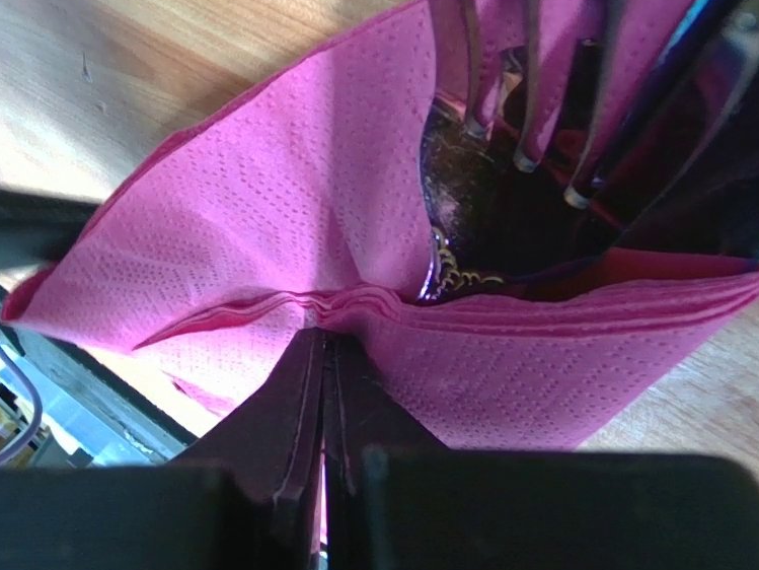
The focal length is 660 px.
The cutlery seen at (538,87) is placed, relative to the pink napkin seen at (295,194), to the right in this shot.
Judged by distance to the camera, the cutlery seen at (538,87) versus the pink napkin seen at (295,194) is closer.
